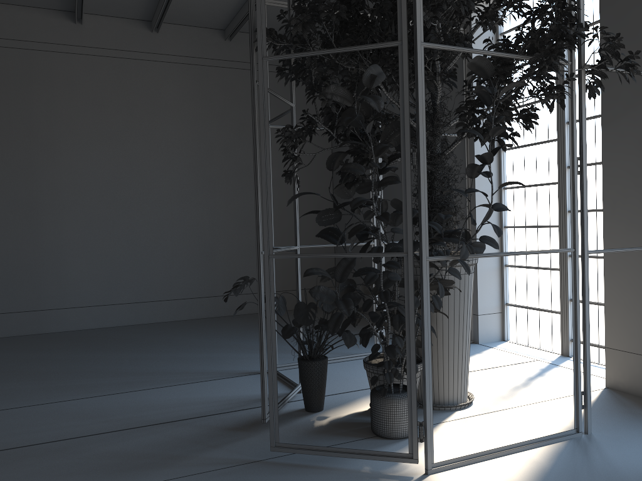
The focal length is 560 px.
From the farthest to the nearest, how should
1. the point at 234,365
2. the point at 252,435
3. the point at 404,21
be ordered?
the point at 234,365, the point at 252,435, the point at 404,21

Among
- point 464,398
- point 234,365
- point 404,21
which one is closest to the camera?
point 404,21

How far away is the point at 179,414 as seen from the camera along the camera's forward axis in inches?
157

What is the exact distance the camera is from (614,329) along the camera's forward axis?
14.0ft

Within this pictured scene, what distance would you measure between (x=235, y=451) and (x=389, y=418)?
95 centimetres

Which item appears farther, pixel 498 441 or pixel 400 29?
pixel 498 441

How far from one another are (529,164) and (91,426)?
4.67m

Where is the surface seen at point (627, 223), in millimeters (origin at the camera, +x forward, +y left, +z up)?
(4125, -2272, 128)

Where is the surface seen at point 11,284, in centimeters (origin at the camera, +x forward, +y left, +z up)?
(726, 404, -58)

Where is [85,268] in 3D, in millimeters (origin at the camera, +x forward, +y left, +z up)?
(7624, 3228, -391)

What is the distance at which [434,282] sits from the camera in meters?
3.72

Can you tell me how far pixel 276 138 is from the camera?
28.7ft

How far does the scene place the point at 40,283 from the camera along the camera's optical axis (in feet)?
24.3

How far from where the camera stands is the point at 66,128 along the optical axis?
7.51 meters

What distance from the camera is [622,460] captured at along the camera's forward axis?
3028 millimetres

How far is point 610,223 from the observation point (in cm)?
425

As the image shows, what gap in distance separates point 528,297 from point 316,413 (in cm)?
296

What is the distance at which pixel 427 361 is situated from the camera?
9.54 ft

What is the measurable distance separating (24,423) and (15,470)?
86 cm

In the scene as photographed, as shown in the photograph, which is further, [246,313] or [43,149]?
[246,313]

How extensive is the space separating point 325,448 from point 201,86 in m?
6.48

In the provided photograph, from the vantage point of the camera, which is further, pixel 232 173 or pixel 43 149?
pixel 232 173

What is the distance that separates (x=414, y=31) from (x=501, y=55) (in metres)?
0.57
